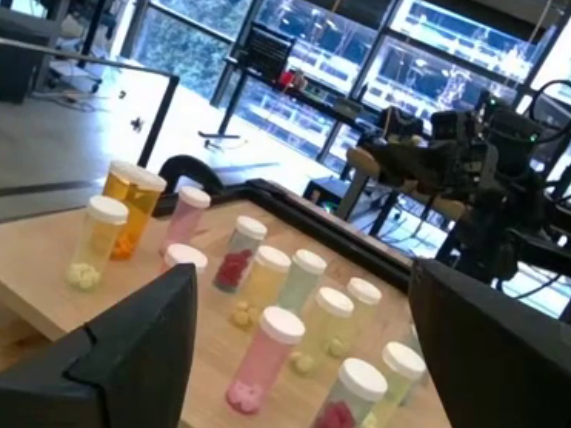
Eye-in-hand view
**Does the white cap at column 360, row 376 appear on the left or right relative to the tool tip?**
right

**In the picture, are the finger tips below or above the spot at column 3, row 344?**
above

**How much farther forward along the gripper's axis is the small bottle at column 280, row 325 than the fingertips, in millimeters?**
144

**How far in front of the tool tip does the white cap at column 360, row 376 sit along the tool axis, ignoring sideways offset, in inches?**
5.0

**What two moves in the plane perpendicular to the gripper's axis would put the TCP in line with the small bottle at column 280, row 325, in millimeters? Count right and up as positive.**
[3, -109]

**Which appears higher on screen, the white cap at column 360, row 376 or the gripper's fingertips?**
the gripper's fingertips

